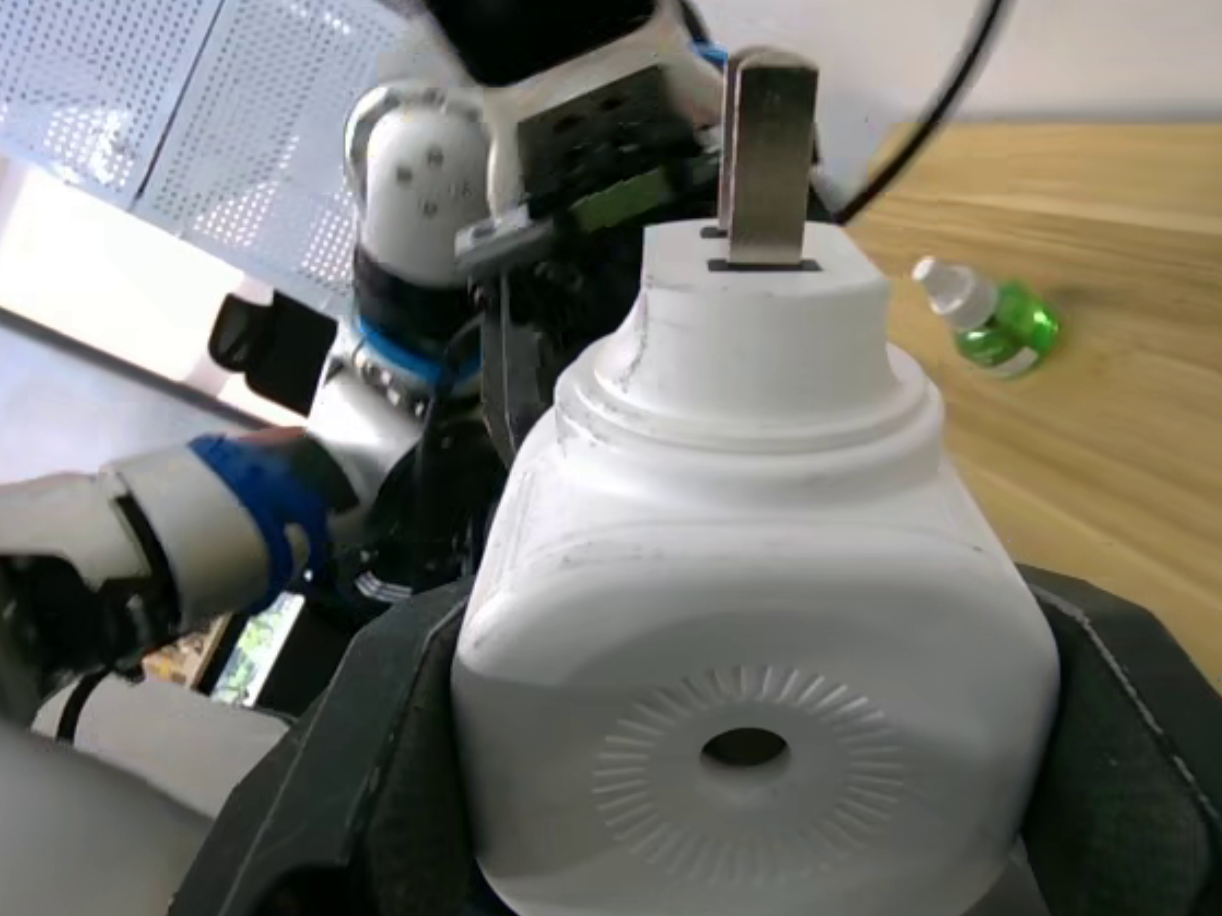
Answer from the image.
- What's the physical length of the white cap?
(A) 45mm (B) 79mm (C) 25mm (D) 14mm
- A
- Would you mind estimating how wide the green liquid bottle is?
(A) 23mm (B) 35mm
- B
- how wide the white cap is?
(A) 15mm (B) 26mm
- B
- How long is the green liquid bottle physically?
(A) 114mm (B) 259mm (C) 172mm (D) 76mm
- D
